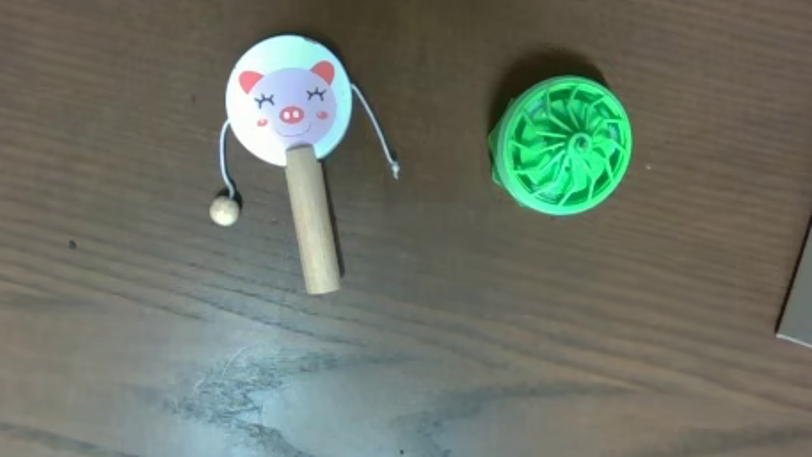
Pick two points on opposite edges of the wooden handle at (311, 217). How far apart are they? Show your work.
Real span ≈ 5.8 cm
Endpoints: (299, 148), (325, 292)
Span in the image = √((325 − 299)² + (292 − 148)²) = 146 px
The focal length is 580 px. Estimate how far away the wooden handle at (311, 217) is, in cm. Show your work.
Distance from the camera = focal length × real span / span in the image = 580 × 5.8 / 146 = 23.0 cm
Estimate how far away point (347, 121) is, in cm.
22.9
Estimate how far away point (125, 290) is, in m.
0.251
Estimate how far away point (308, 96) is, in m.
0.227
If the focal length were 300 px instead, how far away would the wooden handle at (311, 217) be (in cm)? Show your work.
Distance from the camera = focal length × real span / span in the image = 300 × 5.8 / 146 = 11.9 cm
